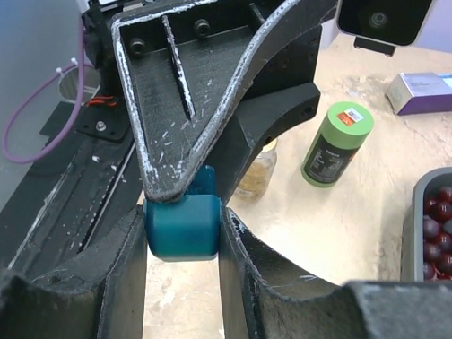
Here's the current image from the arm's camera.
Would taping a card over the left half of the image leave the green lid mostly uncovered?
yes

From the camera's view, which of right or left makes the statement 'the green lid lies to the ___ of the red round fruit near (447, 265)' true?
left

If this photo were flipped upside down, would the green lid appear below the red round fruit near (447, 265)?
yes

